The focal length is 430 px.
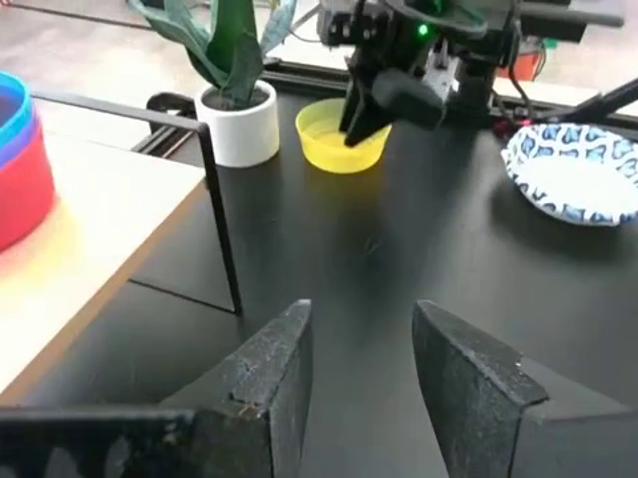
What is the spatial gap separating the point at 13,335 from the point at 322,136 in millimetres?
439

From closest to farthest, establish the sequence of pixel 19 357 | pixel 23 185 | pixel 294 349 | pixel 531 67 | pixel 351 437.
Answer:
pixel 294 349 < pixel 19 357 < pixel 23 185 < pixel 351 437 < pixel 531 67

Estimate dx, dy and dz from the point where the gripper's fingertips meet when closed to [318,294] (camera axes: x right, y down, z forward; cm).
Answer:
(-1.2, 3.1, 29.4)

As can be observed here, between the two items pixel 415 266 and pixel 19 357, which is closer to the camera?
pixel 19 357

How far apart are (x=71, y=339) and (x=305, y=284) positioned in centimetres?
23.4

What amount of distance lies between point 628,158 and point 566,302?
0.26 metres

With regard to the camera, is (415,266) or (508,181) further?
(508,181)

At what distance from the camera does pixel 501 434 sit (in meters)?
0.06

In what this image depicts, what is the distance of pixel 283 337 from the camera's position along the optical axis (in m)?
0.08

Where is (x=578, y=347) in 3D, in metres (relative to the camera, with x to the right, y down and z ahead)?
(0.224, 0.093, 0.363)

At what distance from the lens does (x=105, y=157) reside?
29.4 centimetres

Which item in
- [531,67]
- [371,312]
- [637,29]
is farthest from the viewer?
[637,29]

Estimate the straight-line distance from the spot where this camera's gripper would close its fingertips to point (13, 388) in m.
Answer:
0.16

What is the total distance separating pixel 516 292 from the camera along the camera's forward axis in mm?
407

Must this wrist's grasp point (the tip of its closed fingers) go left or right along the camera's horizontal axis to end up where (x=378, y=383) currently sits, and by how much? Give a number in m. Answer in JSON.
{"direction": "right", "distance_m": 0.035}

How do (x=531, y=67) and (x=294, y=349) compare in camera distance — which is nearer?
(x=294, y=349)

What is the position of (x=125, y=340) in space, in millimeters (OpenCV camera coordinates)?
(-164, 86, 365)

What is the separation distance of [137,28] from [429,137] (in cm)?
371.0

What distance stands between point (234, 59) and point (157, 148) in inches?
7.14

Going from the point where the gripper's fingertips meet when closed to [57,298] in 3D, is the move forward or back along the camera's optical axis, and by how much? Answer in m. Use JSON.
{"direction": "forward", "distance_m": 0.095}

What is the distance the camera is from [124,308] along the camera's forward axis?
38.8cm

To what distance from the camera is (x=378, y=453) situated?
0.30m

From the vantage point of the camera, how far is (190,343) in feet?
1.19

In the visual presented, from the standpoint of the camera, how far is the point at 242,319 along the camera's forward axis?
382 mm

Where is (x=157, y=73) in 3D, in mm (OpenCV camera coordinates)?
(-1100, -1129, 2951)

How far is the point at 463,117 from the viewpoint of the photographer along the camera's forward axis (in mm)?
647

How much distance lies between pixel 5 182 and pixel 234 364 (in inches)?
7.84
